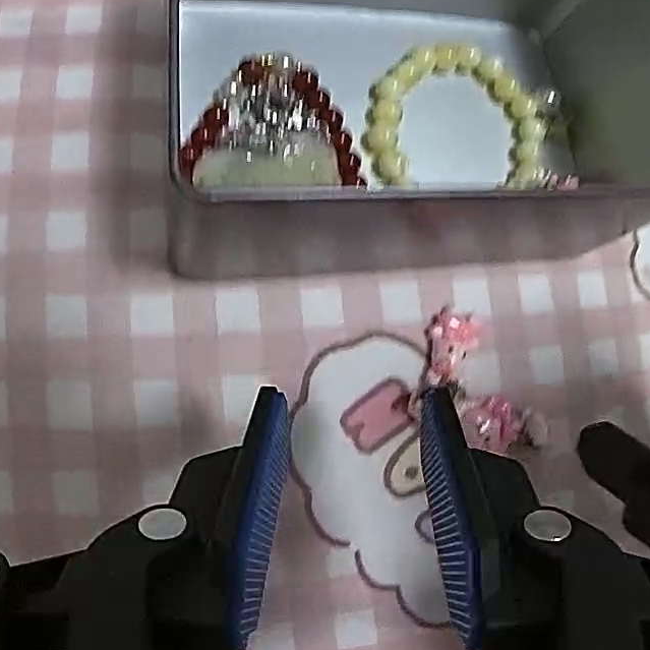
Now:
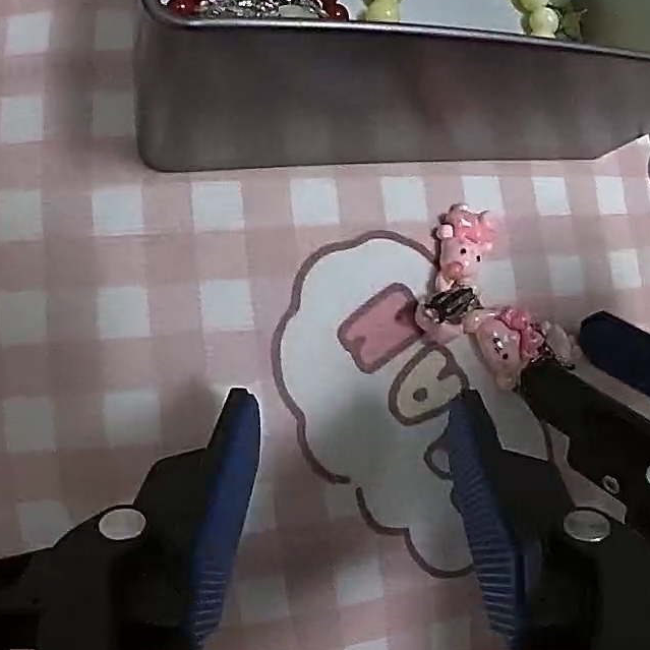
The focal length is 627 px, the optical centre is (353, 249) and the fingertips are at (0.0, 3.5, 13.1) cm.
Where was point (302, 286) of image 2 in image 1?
[310, 379]
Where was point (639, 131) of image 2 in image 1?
[623, 227]
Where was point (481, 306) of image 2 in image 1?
[466, 396]
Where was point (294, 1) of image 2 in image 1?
[303, 128]
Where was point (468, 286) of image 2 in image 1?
[455, 380]
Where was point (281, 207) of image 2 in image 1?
[292, 311]
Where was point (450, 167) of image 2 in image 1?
[442, 272]
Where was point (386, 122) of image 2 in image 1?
[384, 237]
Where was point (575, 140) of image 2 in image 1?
[559, 241]
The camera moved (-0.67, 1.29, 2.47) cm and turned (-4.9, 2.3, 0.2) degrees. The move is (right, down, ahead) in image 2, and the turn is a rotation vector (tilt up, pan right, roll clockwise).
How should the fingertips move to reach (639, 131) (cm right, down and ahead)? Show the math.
Match in image 1: (623, 227)
Lens distortion: too large to triangulate
Depth by eye ~ 16.2 cm
Right of the camera ~ 8.1 cm
Down from the camera ~ -3.3 cm
From the fingertips = (right, down, depth) - fingertips = (8.1, -3.3, 16.2) - (0.0, 3.5, 13.1) = (8.1, -6.8, 3.1) cm
Between the fingers? no
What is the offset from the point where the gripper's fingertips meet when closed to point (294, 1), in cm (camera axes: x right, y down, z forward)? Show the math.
Match in image 1: (303, 128)
Lens distortion: too large to triangulate
Depth by eye ~ 15.6 cm
Right of the camera ~ -1.6 cm
Down from the camera ~ -6.5 cm
From the fingertips = (right, down, depth) - fingertips = (-1.6, -6.5, 15.6) - (0.0, 3.5, 13.1) = (-1.6, -10.0, 2.5) cm
Between the fingers? no
